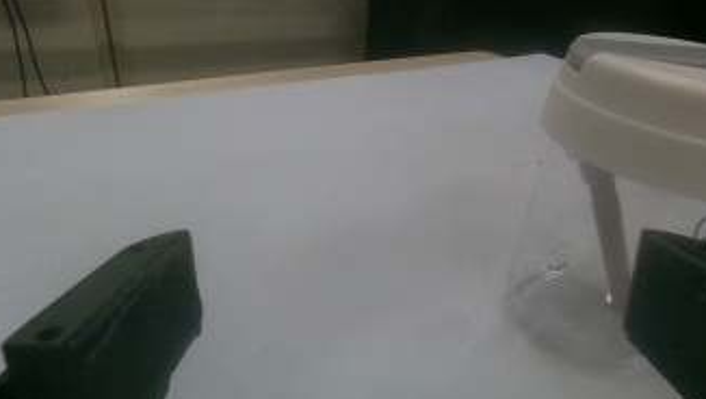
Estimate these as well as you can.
(1) How far does the camera sit from pixel [423, 35]? No need to be exact.
Solution: About 137 cm.
(2) How far into the scene is pixel [687, 87], counting from the camera? No need to be exact.
Solution: About 12 cm.
(3) farther from camera: pixel [289, 61] than pixel [516, 1]?
Solution: Yes.
(4) i need the depth for pixel [334, 100]
No need to be exact.
Solution: About 42 cm.
(5) How far is pixel [243, 261] from me, looking through this camera? No need to be exact.
Solution: About 22 cm.
(6) Give the depth of pixel [302, 24] relative to the camera. No need to be exact.
Solution: About 169 cm.
(7) Calculate the distance from pixel [423, 35] to pixel [243, 261]. No need to be exact.
Solution: About 128 cm.
